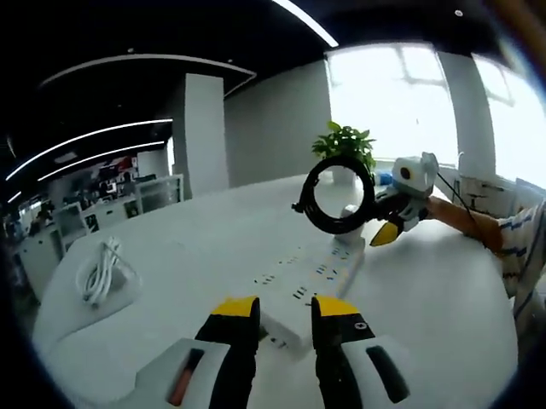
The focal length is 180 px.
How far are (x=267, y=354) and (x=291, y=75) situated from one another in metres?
3.182

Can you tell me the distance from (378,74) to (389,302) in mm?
2703

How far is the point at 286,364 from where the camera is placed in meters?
0.112

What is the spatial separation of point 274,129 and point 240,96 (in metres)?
1.148

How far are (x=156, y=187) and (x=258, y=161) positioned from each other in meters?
2.155

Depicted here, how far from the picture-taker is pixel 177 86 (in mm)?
2110

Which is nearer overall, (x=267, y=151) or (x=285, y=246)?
(x=285, y=246)

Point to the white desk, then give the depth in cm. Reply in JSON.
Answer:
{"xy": [196, 256], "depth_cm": 29.8}

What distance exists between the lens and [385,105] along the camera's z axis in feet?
5.666

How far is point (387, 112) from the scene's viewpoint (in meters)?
1.747

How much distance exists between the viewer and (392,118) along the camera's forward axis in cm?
173.0

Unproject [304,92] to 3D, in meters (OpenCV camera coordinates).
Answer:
(0.333, -1.849, 2.257)

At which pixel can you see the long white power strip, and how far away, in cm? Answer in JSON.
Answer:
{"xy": [311, 281], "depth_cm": 17.9}

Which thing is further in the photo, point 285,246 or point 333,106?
point 333,106

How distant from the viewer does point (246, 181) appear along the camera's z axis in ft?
11.151

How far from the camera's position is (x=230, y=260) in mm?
283

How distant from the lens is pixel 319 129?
2.325 m

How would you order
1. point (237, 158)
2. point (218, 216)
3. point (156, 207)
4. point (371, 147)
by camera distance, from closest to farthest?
1. point (218, 216)
2. point (371, 147)
3. point (156, 207)
4. point (237, 158)

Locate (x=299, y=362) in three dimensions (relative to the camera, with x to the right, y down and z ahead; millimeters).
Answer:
(15, 120, 112)
